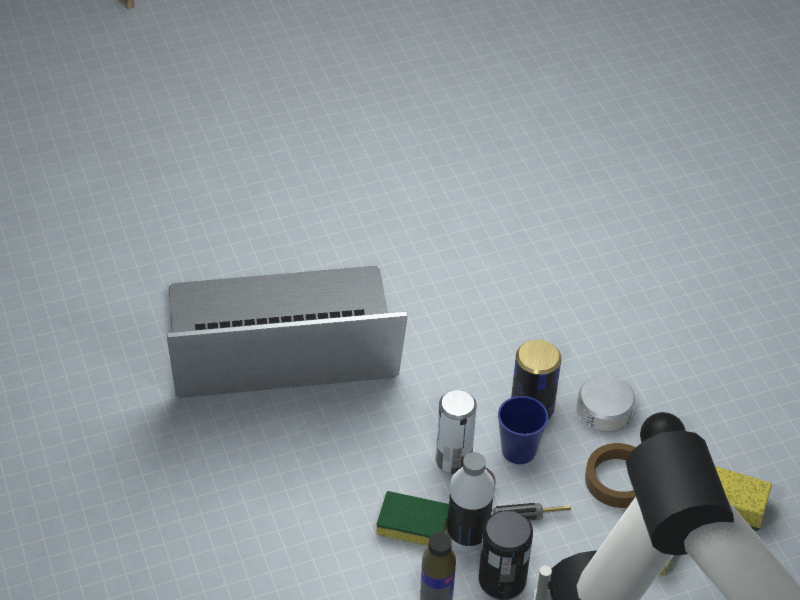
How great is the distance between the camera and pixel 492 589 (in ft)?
7.466

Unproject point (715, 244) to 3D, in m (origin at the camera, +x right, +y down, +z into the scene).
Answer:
(0.517, -0.091, 2.757)

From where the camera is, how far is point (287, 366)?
8.077 feet

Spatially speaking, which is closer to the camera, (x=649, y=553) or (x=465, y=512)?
(x=649, y=553)

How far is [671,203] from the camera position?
2.820 m

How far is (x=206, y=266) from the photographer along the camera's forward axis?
269.9cm

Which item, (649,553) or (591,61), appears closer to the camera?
(649,553)

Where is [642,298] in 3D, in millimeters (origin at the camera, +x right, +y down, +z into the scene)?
(385, -2, 2672)

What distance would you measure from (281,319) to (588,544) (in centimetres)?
60.2

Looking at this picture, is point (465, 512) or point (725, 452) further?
point (725, 452)

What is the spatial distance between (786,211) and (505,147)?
0.487 metres

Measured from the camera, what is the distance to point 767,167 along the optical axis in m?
2.885

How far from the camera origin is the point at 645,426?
2432 millimetres

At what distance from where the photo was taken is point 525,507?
236.7cm

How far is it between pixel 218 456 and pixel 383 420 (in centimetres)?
24.9

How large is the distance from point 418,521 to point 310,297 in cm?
46.4

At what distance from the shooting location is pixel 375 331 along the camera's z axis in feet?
7.844
